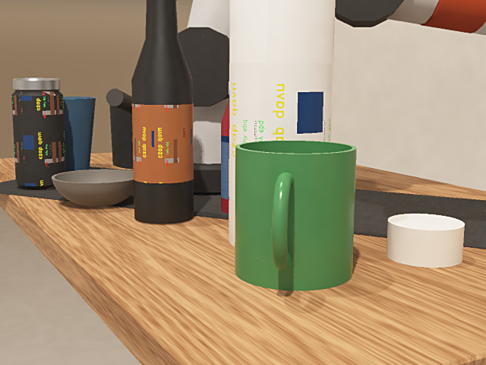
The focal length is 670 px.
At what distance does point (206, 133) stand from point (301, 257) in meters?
0.380

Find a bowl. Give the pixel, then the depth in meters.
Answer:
(95, 190), 0.703 meters

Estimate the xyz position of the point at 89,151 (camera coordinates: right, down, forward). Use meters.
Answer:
(-0.211, -0.042, 0.919)

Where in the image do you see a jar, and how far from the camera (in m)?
(38, 131), 0.811 m

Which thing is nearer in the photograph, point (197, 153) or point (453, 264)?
point (453, 264)

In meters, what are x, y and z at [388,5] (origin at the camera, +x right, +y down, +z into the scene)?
(0.141, -0.171, 0.650)

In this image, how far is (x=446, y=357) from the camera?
0.356m

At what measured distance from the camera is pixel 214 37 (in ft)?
2.543

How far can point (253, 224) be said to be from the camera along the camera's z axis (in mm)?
466

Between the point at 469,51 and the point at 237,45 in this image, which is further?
the point at 469,51

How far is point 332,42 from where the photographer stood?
55.2 cm

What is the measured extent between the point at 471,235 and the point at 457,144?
1.710 feet

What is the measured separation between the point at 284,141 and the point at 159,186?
0.167 meters

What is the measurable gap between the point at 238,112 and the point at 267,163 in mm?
111

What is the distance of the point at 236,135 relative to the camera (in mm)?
557

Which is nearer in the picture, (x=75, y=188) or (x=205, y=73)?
(x=75, y=188)

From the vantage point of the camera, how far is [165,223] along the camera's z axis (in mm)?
657

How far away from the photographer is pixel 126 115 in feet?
3.277

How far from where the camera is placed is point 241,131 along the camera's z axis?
1.804 ft
